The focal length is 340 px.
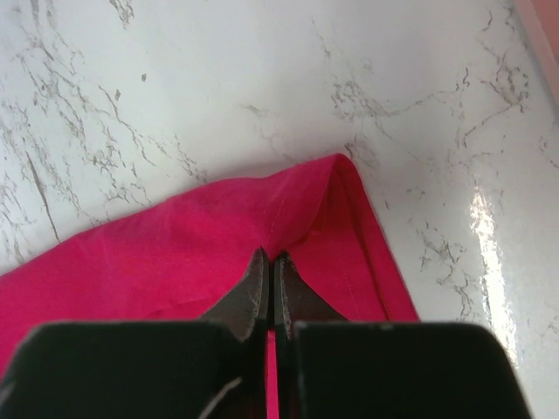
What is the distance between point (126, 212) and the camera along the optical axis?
254 millimetres

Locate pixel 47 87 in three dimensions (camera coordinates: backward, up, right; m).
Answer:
(-0.259, 0.094, -0.176)

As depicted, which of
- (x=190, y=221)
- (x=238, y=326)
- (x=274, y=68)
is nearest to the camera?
(x=238, y=326)

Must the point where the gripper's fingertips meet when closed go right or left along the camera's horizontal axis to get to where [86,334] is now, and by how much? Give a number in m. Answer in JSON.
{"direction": "left", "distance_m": 0.017}

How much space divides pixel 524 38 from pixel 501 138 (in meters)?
0.039

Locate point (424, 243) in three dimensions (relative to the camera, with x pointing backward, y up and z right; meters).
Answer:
(-0.169, -0.016, 0.073)

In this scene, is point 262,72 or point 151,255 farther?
point 151,255

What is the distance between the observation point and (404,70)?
0.154m

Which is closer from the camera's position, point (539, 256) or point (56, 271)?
point (539, 256)

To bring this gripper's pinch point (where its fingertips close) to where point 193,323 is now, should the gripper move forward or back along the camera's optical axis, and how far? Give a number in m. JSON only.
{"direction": "back", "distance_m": 0.115}

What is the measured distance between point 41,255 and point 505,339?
35.1 centimetres

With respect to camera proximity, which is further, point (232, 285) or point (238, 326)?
point (232, 285)

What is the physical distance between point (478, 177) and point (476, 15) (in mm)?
67

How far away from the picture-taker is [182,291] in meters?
0.234

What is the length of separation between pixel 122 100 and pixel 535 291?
0.852ft

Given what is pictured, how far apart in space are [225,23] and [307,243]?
0.423 ft

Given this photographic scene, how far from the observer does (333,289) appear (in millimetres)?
189

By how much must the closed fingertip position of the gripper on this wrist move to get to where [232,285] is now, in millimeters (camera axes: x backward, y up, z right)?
(-65, -26, -26)

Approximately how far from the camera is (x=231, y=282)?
0.702 feet

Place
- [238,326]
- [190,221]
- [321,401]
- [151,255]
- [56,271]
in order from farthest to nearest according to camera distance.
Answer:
[56,271], [151,255], [190,221], [238,326], [321,401]

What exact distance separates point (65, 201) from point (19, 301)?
121 millimetres

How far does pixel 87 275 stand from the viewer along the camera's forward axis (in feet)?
0.904

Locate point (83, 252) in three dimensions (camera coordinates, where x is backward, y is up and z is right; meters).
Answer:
(-0.273, -0.034, -0.157)

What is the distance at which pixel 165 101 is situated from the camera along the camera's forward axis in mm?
215

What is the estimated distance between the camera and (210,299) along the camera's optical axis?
0.227 m

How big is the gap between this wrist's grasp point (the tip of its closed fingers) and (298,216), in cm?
2.9

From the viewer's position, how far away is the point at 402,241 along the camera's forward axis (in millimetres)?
173
